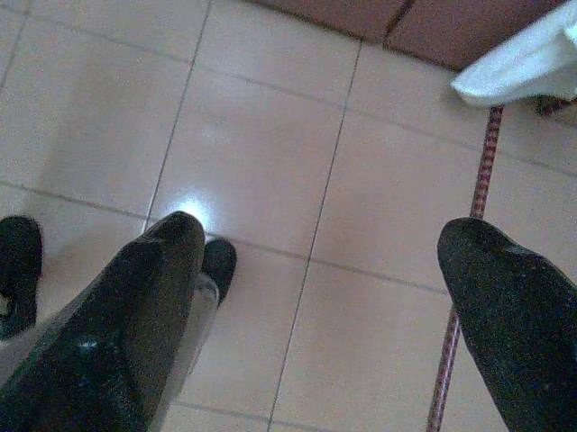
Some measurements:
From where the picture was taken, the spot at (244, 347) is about 25.8 in away.
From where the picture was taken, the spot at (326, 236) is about 26.8 in away.
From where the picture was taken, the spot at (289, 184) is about 26.6 in away.
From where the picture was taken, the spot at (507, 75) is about 22.6 in away.
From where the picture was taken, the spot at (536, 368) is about 2.5 in away.
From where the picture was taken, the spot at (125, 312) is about 2.3 in away.
